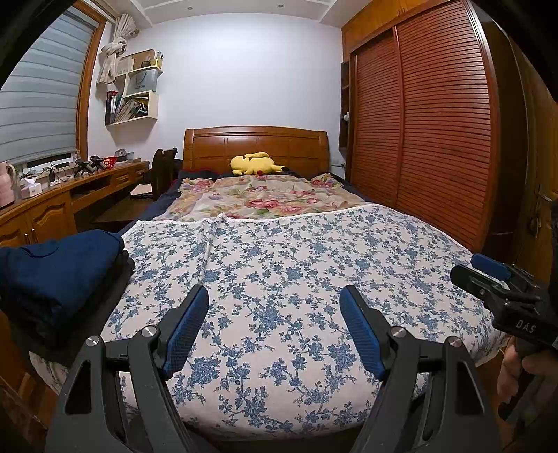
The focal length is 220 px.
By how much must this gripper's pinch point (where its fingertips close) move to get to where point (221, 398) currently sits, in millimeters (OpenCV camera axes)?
(-68, 175, 82)

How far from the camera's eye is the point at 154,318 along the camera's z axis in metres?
0.35

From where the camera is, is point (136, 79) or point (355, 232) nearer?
point (355, 232)

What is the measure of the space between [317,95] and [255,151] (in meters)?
0.85

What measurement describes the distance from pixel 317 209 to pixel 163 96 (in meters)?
1.80

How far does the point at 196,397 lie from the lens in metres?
0.21

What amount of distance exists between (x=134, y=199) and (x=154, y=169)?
406 millimetres

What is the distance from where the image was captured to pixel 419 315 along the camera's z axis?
36.4 cm

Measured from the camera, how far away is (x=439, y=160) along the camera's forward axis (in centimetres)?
77.0

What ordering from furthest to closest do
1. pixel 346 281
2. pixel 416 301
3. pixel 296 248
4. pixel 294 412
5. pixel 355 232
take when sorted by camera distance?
pixel 355 232 > pixel 296 248 > pixel 346 281 > pixel 416 301 > pixel 294 412

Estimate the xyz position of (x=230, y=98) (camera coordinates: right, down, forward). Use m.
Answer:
(-0.407, -1.271, 1.672)

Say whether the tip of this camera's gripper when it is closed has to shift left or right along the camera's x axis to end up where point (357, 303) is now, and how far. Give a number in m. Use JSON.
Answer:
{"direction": "right", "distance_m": 0.043}

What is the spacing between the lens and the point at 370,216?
887 mm

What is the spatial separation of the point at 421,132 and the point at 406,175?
27.9 centimetres

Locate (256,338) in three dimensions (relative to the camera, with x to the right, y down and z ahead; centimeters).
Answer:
(-3.0, 17.3, 33.0)

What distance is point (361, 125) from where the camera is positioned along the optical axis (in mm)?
1441

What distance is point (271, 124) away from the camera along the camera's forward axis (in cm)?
183.2

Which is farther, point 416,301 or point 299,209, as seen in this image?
point 299,209

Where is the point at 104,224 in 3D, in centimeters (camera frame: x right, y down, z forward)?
(-107.2, -6.8, 105.2)

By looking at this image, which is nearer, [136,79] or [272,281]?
[272,281]

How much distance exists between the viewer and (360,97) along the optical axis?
1364 mm

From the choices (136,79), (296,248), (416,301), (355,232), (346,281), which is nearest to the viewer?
(416,301)

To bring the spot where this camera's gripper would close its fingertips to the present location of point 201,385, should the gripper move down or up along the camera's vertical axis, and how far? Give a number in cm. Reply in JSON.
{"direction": "down", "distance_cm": 16.6}

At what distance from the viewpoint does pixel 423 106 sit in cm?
77.4

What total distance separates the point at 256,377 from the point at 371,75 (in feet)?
5.91

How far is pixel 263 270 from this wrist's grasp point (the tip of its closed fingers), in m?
0.43

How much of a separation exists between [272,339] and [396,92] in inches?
56.72
